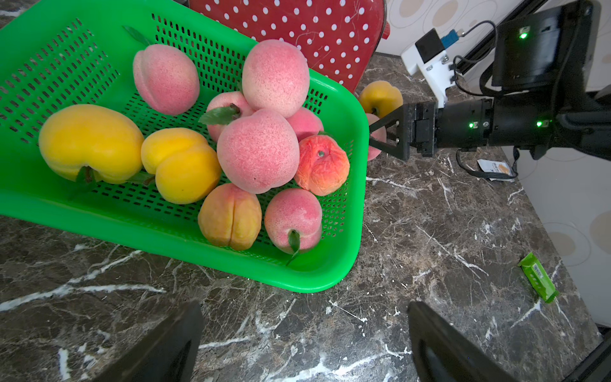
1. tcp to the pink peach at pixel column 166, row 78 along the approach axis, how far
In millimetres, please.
Approx. 224 millimetres
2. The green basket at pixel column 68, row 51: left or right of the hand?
Left
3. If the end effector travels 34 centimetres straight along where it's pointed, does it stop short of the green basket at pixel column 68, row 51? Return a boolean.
False
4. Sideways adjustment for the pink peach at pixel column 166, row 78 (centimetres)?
16.4 centimetres left
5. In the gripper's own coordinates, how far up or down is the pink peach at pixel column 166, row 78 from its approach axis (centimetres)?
8.4 centimetres up
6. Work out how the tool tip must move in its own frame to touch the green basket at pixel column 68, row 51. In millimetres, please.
256 millimetres left, 110 millimetres up and 211 millimetres forward
